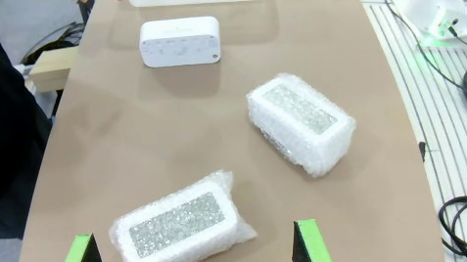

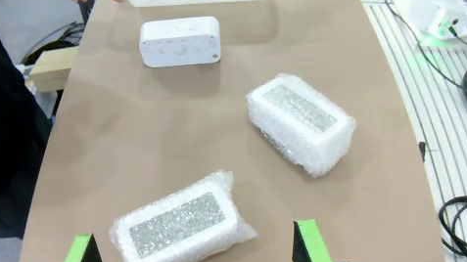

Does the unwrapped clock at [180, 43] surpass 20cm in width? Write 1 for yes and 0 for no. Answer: 0
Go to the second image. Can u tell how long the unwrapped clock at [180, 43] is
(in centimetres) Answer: 13.5
